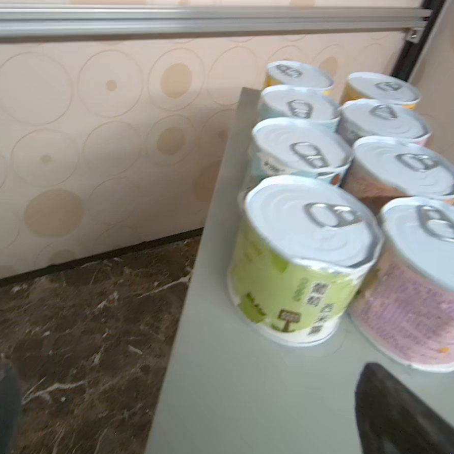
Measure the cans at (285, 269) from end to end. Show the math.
True span ≈ 9.3 cm
Edges: (253, 324), (335, 187)
Apparent span = √((335 − 253)² + (324 − 187)²) = 160 px
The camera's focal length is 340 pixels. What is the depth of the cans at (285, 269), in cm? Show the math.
Depth = focal length × true span ÷ apparent span = 340 × 9.3 ÷ 160 = 19.8 cm
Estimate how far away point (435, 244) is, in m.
0.187
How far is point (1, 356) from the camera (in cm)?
52.2
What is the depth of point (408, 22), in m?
0.689
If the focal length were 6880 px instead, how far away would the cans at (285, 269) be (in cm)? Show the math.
Depth = focal length × true span ÷ apparent span = 6880 × 9.3 ÷ 160 = 399.9 cm
